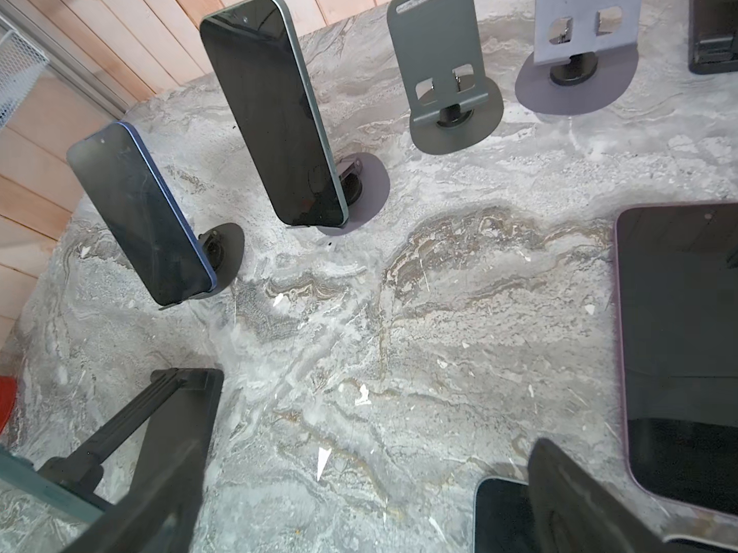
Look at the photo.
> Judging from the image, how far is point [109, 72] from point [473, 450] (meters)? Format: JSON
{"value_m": 0.82}
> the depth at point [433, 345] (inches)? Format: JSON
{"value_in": 10}
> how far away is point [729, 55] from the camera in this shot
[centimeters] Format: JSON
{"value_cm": 22}
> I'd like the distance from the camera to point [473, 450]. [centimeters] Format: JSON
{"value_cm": 21}
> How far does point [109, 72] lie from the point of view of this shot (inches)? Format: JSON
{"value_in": 25}
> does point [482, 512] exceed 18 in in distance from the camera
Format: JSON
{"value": false}
